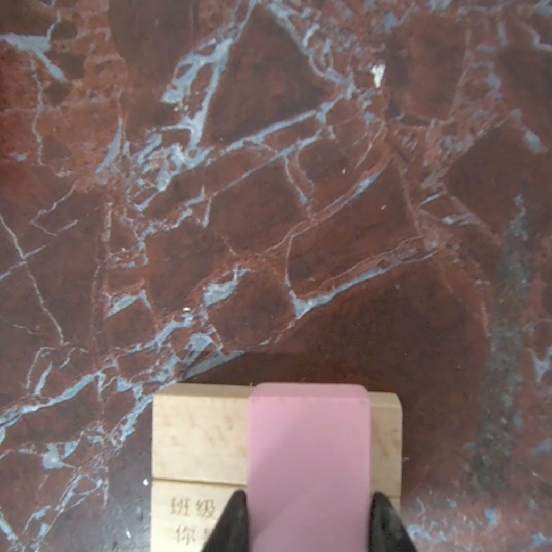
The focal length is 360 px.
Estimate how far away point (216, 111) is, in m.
0.123
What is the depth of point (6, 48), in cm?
13.1
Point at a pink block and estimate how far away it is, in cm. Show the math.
Position in the image: (308, 487)
Edge pixels: (247, 501), (371, 501)
Span in the image = 371 - 247 = 124 px
Actual span ~ 2.9 cm
Depth = focal length * actual span / span in the image = 360 * 2.9 / 124 = 8.4 cm
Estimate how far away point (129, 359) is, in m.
0.127
